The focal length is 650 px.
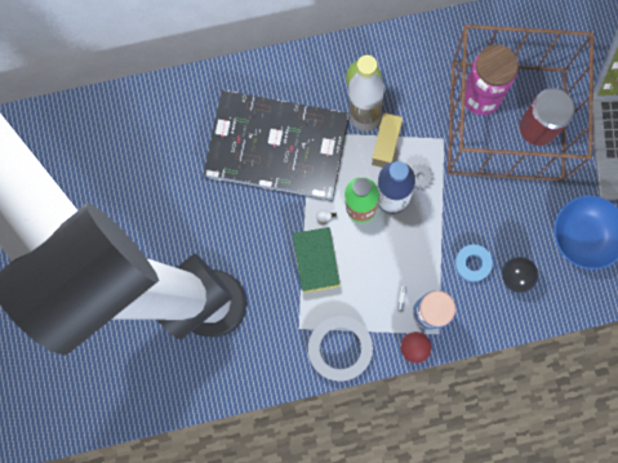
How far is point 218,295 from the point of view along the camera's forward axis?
1.000 metres

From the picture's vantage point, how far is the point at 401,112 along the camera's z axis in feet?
4.112

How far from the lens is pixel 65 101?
1306mm

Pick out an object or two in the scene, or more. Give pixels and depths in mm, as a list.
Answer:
- sponge (316,259): 1175 mm
- can (547,116): 1118 mm

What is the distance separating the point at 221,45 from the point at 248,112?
275 millimetres

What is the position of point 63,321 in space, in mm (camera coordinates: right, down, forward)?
(-205, 76, 567)

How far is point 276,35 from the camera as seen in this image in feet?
4.742

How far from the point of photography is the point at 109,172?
127.5 cm

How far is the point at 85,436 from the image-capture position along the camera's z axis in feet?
3.909

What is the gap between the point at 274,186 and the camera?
3.991ft

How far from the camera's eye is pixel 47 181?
626 millimetres

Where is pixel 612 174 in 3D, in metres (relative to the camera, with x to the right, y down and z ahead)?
(0.574, -0.108, 1.189)
